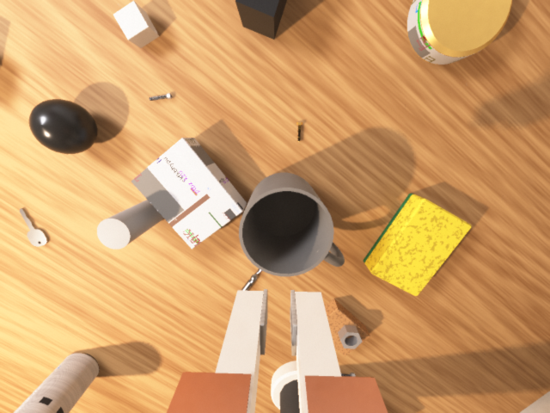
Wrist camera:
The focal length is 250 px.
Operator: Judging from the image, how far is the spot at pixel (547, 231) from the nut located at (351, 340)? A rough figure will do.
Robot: 29 cm
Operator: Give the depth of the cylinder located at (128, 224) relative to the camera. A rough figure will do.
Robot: 25 cm
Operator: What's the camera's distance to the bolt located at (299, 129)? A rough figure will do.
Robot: 29 cm
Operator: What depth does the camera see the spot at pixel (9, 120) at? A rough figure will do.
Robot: 30 cm
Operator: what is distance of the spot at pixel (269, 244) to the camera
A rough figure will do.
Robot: 29 cm
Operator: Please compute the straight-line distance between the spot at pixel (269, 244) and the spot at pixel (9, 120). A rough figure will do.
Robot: 34 cm
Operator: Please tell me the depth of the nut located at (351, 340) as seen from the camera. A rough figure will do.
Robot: 34 cm
